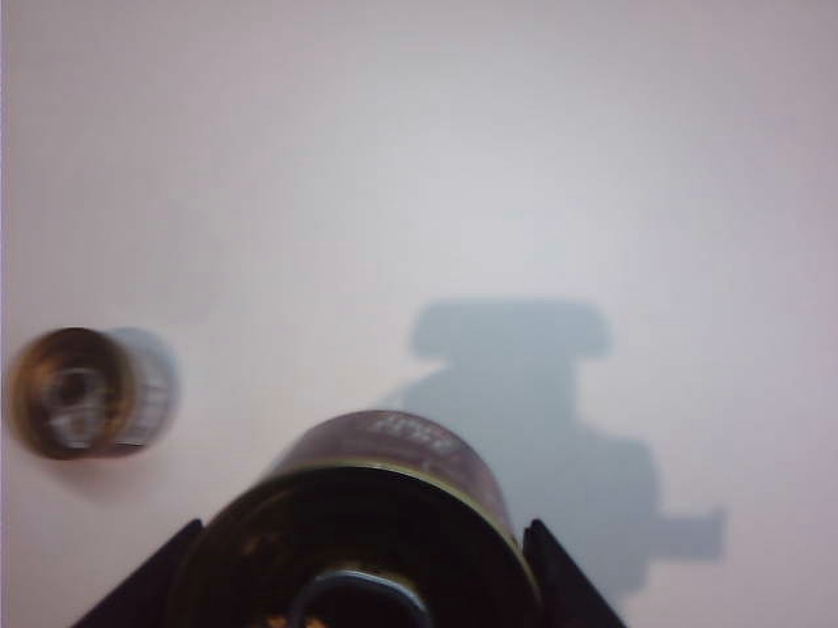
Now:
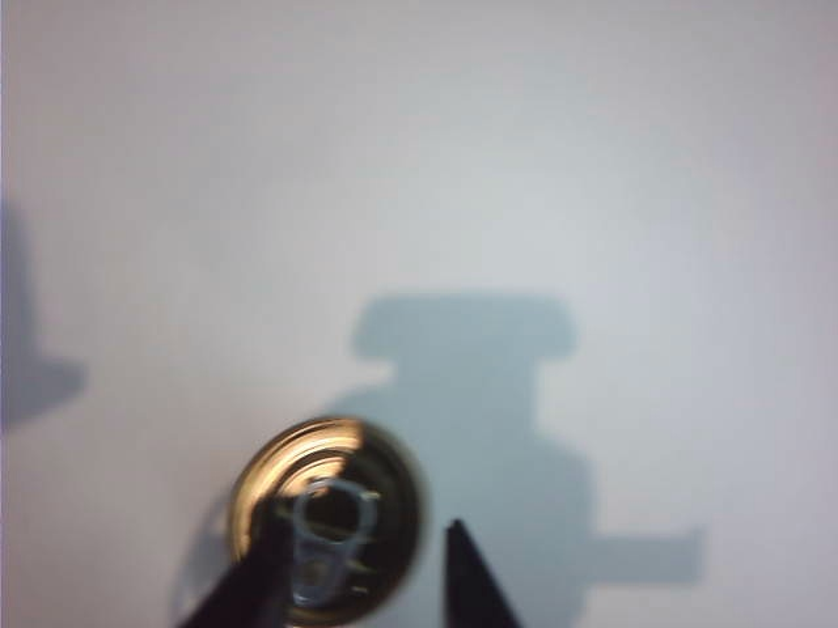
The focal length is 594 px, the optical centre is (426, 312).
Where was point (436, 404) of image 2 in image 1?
[166, 313]
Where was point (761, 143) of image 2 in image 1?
[370, 44]
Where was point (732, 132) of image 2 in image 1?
[347, 42]
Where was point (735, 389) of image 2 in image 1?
[389, 234]
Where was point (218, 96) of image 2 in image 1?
out of view
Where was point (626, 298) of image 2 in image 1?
[294, 191]
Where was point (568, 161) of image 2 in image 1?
[228, 99]
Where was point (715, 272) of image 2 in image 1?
[357, 152]
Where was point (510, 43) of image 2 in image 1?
[162, 23]
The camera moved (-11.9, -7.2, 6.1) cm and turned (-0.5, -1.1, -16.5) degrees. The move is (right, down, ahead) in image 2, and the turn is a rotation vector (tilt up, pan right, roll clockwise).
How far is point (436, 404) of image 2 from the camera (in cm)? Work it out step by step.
Same point in image 1: (166, 313)
Lens distortion: small
Without the rotation = (166, 313) rotated by (0.5, 1.1, 16.5) degrees = (190, 236)
Disparity in x = 190 - 436 = -246 px
Pixels from centre = 190 - 426 = -236 px
Depth = (focal length * move right - pixels from centre * move ahead) / disparity = (594 * (-11.9) - (-236) * 6.1) / (-246) = (-7068.6 - (-1439.6)) / (-246) = -5629 / (-246) = 22.9 cm
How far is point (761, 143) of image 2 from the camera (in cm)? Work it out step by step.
Same point in image 1: (370, 44)
Lens distortion: small
Without the rotation = (370, 44) rotated by (0.5, 1.1, 16.5) degrees = (461, 35)
Disparity in x = 461 - 761 = -300 px
Pixels from centre = 461 - 426 = 35 px
Depth = (focal length * move right - pixels from centre * move ahead) / disparity = (594 * (-11.9) - 35 * 6.1) / (-300) = (-7068.6 - 213.5) / (-300) = -7282.1 / (-300) = 24.3 cm
